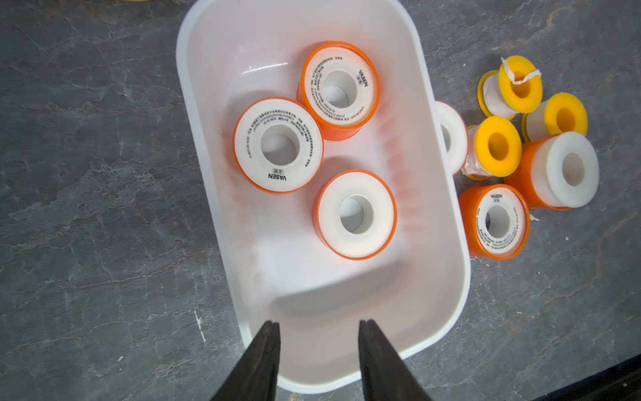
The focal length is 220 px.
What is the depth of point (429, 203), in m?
0.18
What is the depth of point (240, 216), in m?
0.18
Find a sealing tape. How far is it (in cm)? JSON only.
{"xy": [339, 88], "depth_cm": 20.1}
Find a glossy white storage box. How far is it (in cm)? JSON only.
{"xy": [245, 42], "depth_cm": 16.8}
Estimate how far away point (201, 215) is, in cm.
19.0
